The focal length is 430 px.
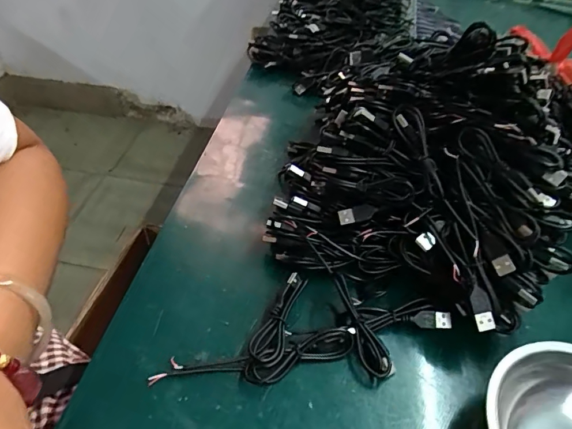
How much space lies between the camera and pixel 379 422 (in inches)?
11.09

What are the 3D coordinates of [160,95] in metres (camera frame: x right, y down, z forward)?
(-0.493, -0.468, 1.676)

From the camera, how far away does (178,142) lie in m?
1.68

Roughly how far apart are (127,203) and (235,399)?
123.7 cm

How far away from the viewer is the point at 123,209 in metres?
1.39

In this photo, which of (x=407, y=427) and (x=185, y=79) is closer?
(x=407, y=427)

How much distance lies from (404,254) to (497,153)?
0.11 m

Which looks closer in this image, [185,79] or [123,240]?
[123,240]

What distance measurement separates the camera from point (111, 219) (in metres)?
1.36

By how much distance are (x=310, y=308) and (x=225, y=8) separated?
46.47 inches

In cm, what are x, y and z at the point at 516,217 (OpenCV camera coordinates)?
(16.7, 0.2, 30.9)

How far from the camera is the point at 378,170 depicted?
1.139ft

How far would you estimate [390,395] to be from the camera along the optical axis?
298 mm

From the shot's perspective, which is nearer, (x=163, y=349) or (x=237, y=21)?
(x=163, y=349)

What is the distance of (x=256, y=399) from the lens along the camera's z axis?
286mm

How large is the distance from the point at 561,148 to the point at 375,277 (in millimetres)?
176

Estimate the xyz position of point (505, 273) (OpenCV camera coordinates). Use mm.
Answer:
(156, 42, 303)

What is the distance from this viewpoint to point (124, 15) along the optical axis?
144.5 centimetres

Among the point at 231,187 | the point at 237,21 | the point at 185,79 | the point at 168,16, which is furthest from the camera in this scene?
the point at 185,79

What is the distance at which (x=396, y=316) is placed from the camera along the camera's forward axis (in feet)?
1.08

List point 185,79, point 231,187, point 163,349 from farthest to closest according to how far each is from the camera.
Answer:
point 185,79 → point 231,187 → point 163,349

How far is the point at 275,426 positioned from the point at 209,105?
1.50m
